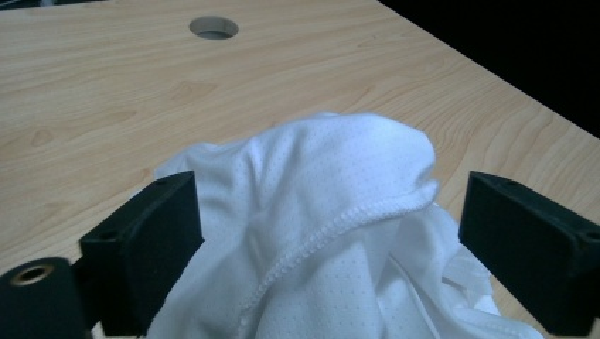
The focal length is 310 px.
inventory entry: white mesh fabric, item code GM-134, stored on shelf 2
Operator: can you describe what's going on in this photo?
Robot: a crumpled white cloth with tiny holes and a stitched seam is bunched up on a light wood-look tabletop. the black jaws of a gripper are on either side of it, and the top right corner beyond the table is dark.
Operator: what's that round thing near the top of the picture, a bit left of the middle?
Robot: it's a round hole in the surface.
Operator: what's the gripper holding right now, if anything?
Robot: nothing, its jaws are open
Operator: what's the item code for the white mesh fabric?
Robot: GM-134
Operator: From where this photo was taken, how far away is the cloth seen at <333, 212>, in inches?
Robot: 3
